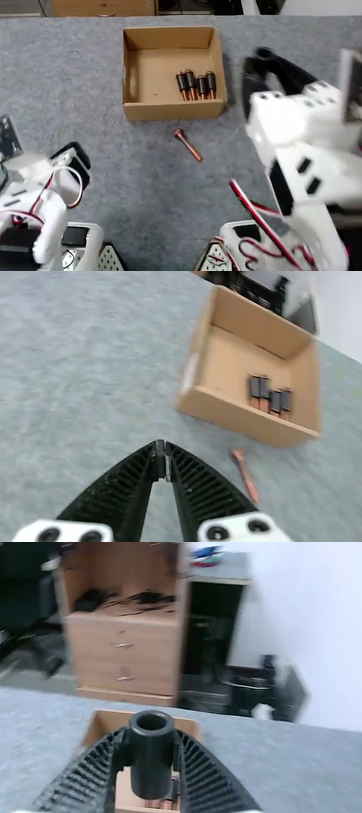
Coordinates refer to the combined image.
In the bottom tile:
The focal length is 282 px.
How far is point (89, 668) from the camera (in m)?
1.31
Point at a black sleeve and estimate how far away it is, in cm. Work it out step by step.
Location: (151, 763)
Edges: (148, 710), (159, 799)
Span in pixels = sqrt((159 - 148)^2 + (799 - 710)^2) = 90 px
Physical span ≈ 4.3 cm
Distance from the camera = focal length * physical span / span in pixels = 282 * 4.3 / 90 = 13.5 cm
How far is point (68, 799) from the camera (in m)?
0.09
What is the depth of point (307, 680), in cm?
109.4
